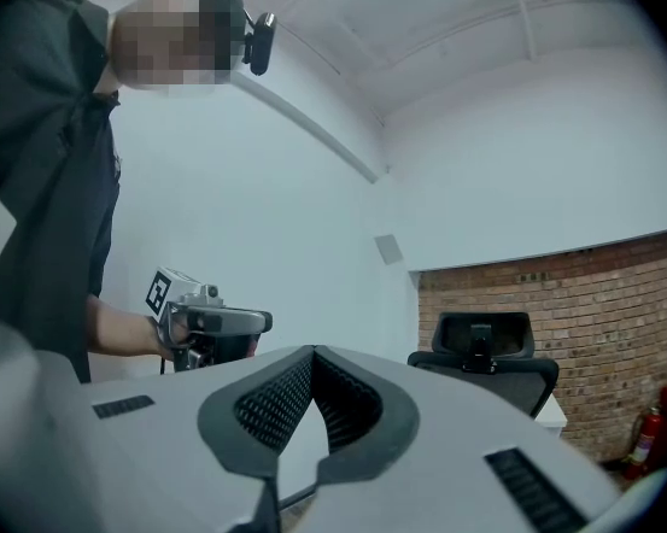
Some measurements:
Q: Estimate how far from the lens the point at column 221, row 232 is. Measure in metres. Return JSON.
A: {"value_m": 0.584}
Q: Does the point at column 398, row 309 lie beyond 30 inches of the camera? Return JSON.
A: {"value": true}
